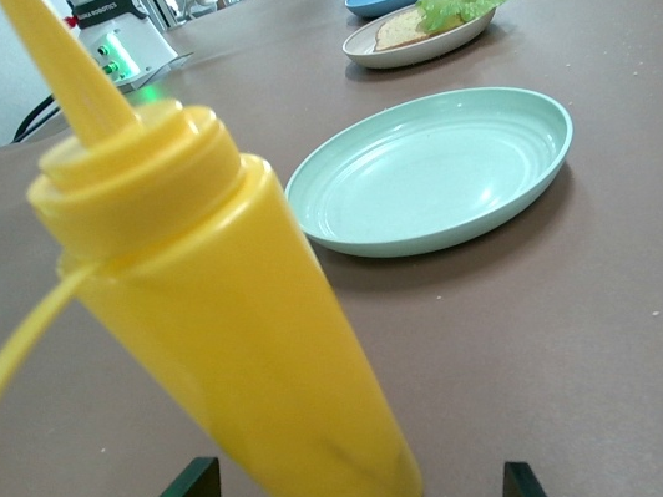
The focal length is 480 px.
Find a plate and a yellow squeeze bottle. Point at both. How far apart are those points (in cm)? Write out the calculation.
Plate: pixel (424, 176), depth: about 34.2 cm
Yellow squeeze bottle: pixel (205, 280), depth: about 8.4 cm
Offset in the image plane: about 9.8 cm
Depth offset = 34.2 - 8.4 = 25.8 cm
Straight-line distance = sqrt(offset in the image plane^2 + depth offset^2) = sqrt(9.8^2 + 25.8^2) = 27.6 cm
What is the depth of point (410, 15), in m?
0.637
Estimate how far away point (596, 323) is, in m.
0.215
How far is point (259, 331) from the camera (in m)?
0.095
